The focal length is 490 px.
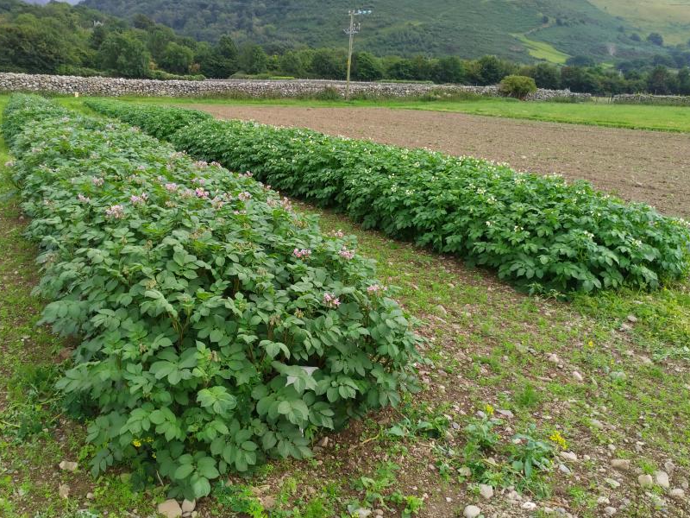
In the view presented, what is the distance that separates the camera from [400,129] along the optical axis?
71.1ft

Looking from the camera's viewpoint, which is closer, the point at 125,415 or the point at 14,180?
the point at 125,415

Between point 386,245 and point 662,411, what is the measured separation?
3.77 meters

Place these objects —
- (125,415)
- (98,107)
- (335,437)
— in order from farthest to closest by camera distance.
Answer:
(98,107) > (335,437) > (125,415)

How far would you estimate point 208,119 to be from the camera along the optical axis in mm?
15106

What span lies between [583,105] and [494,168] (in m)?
48.7

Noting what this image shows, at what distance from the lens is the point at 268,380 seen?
2.82 metres

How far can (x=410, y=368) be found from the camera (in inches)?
133

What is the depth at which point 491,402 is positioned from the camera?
11.5 ft

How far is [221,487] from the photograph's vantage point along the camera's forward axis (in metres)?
2.50

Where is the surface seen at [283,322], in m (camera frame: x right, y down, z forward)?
(-0.33, 0.34, 2.61)

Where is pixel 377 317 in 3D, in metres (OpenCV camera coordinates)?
(0.20, 0.35, 2.99)

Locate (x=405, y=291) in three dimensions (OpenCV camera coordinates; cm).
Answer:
(64, 34, 521)

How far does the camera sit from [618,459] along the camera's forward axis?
3.00 meters

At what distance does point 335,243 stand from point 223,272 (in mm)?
835

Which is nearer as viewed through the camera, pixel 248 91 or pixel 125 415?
pixel 125 415

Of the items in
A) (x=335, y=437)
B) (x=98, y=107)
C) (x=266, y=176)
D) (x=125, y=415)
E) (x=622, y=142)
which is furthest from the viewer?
(x=98, y=107)

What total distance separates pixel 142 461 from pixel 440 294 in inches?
134

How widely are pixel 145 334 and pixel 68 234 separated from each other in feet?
4.75

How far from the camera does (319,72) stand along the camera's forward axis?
77821mm

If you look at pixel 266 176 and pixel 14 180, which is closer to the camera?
pixel 14 180

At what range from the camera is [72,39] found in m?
67.1

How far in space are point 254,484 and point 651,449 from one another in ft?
8.05
